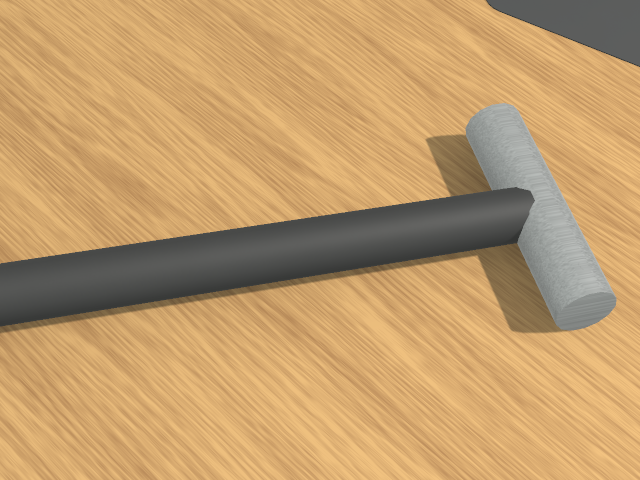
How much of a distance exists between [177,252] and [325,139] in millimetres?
115

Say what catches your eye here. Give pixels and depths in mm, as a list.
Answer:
- hammer (342, 244): 469 mm

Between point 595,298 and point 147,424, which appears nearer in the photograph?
point 147,424

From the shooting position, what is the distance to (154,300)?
18.04 inches

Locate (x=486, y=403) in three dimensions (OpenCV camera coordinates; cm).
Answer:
(6.7, 6.5, 45.4)

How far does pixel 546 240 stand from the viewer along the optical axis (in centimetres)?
48.0

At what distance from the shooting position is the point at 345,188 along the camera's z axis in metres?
0.519

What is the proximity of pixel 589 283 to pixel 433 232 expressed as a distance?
6.7 centimetres

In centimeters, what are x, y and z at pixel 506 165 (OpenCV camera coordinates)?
(8.3, -3.3, 50.6)

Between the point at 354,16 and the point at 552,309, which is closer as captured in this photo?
the point at 552,309

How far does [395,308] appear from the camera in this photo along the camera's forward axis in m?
0.479

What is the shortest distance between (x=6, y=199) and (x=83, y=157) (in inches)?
1.59

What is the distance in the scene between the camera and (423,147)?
54.0 centimetres

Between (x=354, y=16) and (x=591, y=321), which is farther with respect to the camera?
(x=354, y=16)

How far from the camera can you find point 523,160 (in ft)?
1.654

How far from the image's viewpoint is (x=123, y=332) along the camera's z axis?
45.8cm

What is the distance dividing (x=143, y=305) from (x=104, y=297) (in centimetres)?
2.4

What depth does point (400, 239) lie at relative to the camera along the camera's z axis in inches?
18.72
